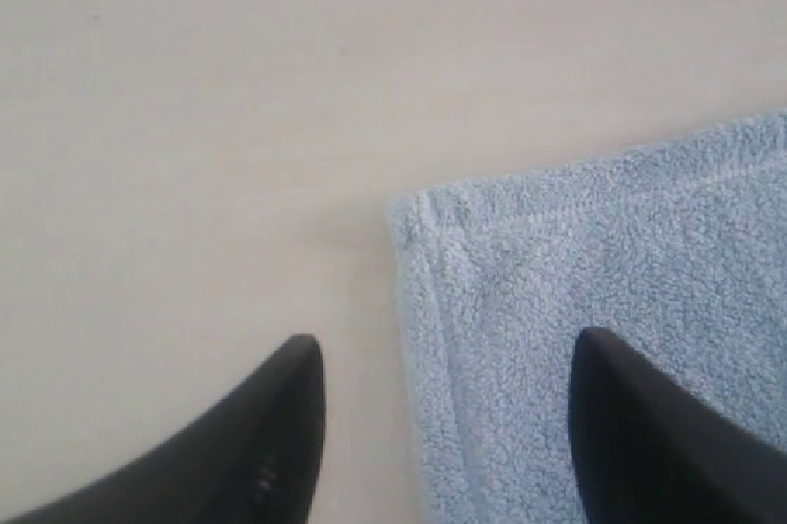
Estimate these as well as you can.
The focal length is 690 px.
(1) Relative to my fingertips, how far to the side is the towel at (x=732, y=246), in centimetres? Round it.
Solution: Close to 11 centimeters right.
(2) Tell me how far into the scene the towel sits, measured from the camera. Use centimetres. Round it.
Solution: That's 26 centimeters.
